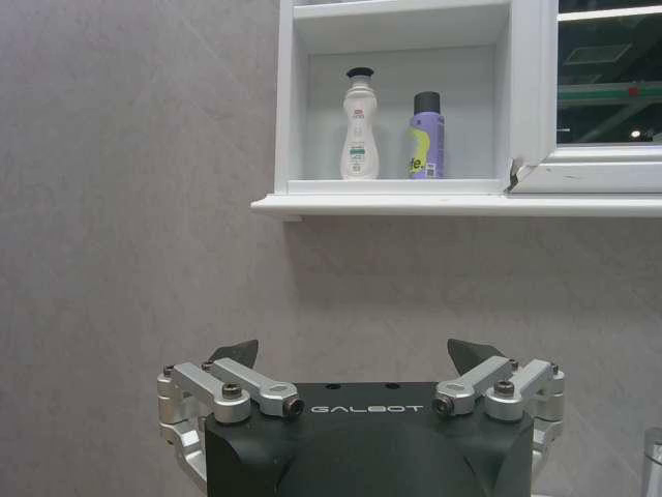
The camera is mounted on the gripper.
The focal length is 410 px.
In this picture, how far from the camera is point (452, 230)?
22 inches
Could you figure out which of point (214, 186) and point (521, 331) is farther away?
Point (214, 186)
Report the depth value at point (204, 343).
24 inches
What distance separates point (180, 145) from the camera?
25 inches
How far from the camera would you say point (109, 125) is?
26 inches
